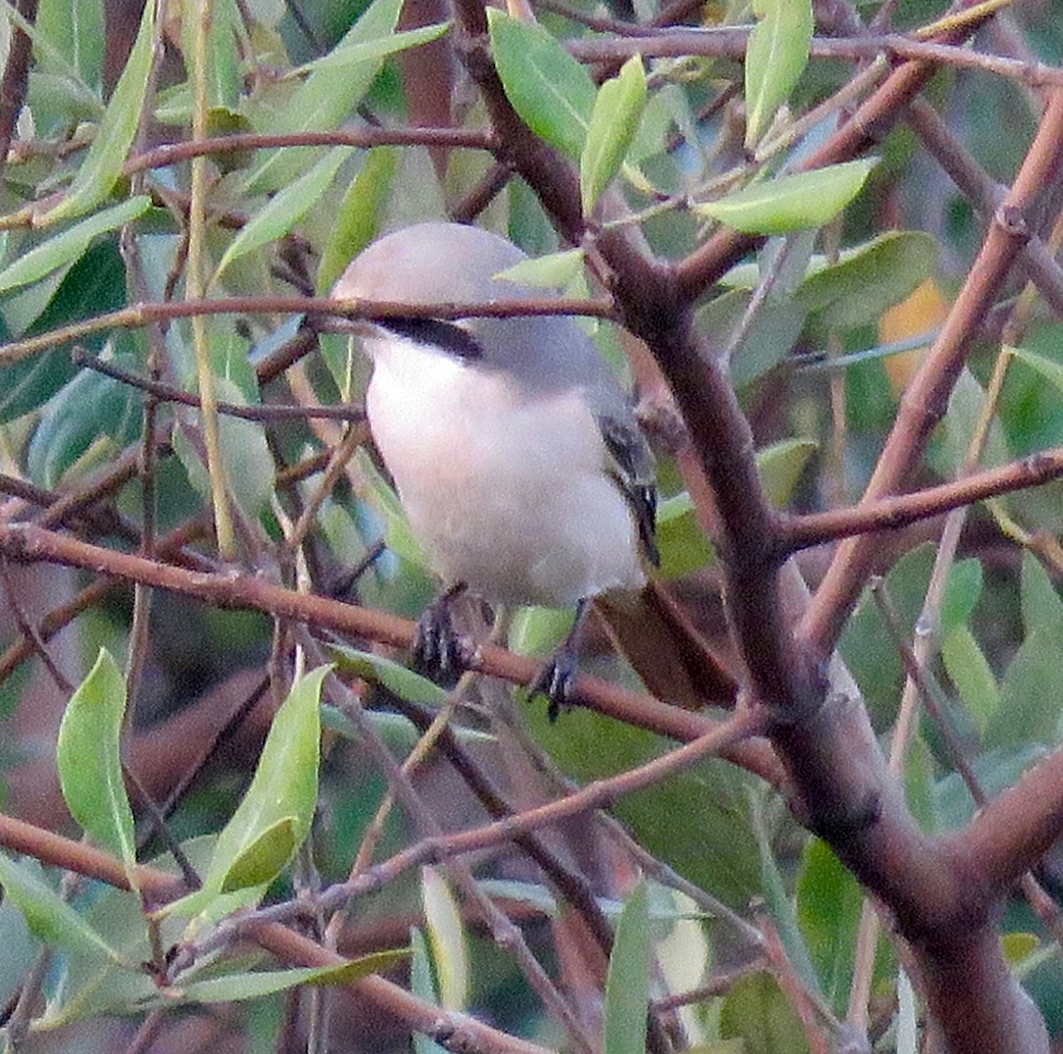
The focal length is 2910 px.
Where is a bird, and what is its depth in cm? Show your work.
Location: (503, 439)
Endpoints: (414, 227), (570, 690)
Apparent size = sqrt((570 - 414)**2 + (690 - 227)**2) = 489 px
Actual size ~ 10.1 cm
Depth = focal length * actual size / apparent size = 2910 * 10.1 / 489 = 60.1 cm
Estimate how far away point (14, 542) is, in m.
0.48
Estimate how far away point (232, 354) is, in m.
0.54
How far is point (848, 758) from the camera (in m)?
0.51
